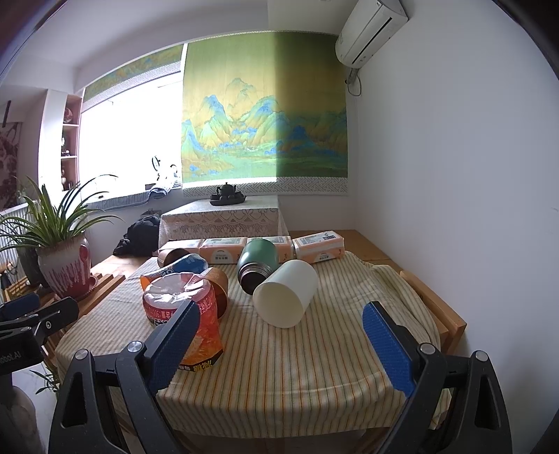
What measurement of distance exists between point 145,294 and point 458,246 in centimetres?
100.6

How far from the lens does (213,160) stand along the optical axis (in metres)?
1.709

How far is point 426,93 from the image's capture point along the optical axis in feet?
2.252

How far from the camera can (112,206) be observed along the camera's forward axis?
1776 mm

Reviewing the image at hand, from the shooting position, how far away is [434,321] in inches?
10.99

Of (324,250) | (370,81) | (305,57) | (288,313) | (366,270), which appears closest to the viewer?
(288,313)

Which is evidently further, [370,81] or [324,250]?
[370,81]

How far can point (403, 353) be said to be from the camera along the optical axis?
0.209 feet

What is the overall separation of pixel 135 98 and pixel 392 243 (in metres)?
3.328

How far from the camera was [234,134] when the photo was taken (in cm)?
164.6

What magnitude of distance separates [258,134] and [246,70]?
2.150 ft

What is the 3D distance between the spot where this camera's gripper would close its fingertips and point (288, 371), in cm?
14.2

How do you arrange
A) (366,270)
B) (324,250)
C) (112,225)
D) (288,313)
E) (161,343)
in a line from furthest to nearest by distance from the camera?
(112,225) > (324,250) > (366,270) > (288,313) > (161,343)

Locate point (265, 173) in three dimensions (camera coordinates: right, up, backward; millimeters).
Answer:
(-135, 585, -1766)

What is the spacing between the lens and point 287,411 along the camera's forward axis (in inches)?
6.54

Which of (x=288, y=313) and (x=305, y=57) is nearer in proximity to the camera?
(x=288, y=313)

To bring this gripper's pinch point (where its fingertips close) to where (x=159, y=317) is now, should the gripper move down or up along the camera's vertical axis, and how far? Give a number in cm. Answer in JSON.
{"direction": "down", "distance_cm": 3.8}

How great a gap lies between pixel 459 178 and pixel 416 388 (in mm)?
951

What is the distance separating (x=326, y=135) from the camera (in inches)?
65.52

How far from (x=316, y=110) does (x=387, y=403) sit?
1.941 metres

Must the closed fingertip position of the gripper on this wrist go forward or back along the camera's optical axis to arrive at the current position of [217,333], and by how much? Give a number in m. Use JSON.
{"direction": "forward", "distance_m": 0.097}

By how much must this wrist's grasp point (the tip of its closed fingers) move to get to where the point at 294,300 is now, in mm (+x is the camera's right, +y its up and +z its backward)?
(17, -39, -141)

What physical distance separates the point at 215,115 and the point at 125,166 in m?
1.527

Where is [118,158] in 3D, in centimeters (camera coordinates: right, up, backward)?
(-210.3, 107.9, -205.2)

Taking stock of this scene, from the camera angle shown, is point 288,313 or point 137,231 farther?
point 137,231

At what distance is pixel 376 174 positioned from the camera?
141.1 cm

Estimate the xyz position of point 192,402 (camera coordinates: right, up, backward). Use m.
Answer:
(-0.092, -0.168, -0.165)
